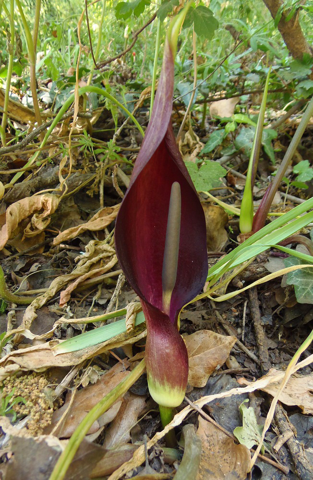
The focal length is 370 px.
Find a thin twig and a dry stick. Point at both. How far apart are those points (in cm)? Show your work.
Thin twig: at (234, 438), depth ≈ 21.1 cm
Dry stick: at (194, 86), depth ≈ 31.6 cm
Gap across the image ≈ 24.3 cm
Depth gap = 31.6 − 21.1 = 10.5 cm
Total distance = √(gap across the image² + depth gap²) = √(24.3² + 10.5²) = 26.5 cm
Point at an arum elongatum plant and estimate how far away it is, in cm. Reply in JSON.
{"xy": [163, 242], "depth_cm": 22.2}
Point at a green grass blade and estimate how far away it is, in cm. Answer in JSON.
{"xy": [95, 335], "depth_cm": 23.4}
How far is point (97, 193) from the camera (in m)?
0.380
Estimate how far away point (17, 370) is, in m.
0.220
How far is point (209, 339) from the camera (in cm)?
25.7
